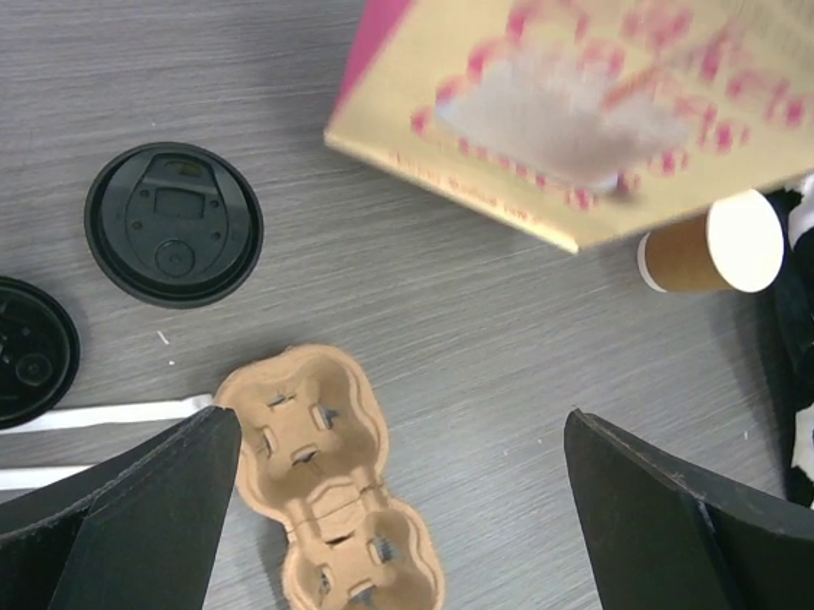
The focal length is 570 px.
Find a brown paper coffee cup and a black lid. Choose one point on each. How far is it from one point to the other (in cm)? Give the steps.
Brown paper coffee cup: pixel (727, 246), depth ≈ 45.7 cm
Black lid: pixel (172, 216), depth ≈ 28.9 cm
Difference across the image ≈ 37.9 cm
Depth difference = 45.7 - 28.9 = 16.8 cm
Total distance = √(difference across the image² + depth difference²) = √(37.9² + 16.8²) = 41.5 cm
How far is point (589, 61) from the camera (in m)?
0.235
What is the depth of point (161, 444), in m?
0.112
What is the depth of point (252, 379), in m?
0.357
